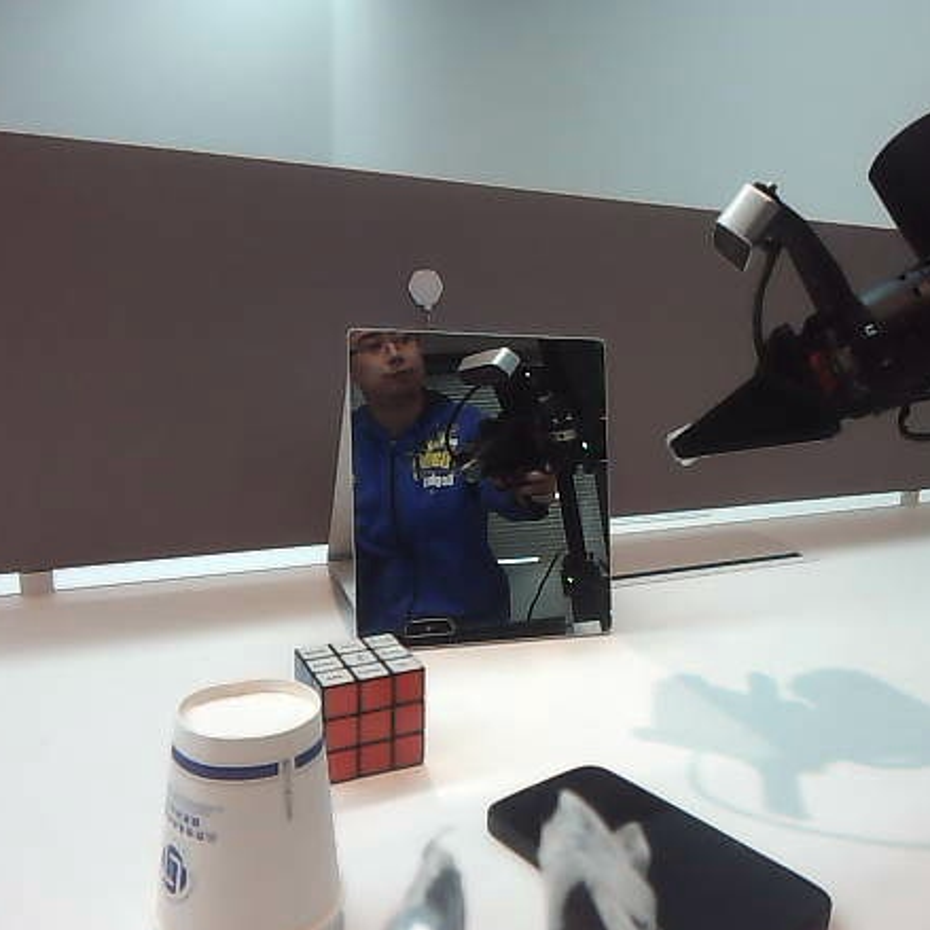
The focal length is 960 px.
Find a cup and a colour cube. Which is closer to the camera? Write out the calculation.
Cup: pixel (251, 890), depth ≈ 35.6 cm
Colour cube: pixel (367, 678), depth ≈ 50.9 cm
Comparison: 35.6 < 50.9
Answer: cup
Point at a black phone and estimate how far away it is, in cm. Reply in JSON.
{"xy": [740, 916], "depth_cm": 41.2}
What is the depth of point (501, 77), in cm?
300.5
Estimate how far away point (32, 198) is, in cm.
67.8
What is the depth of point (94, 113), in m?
3.408
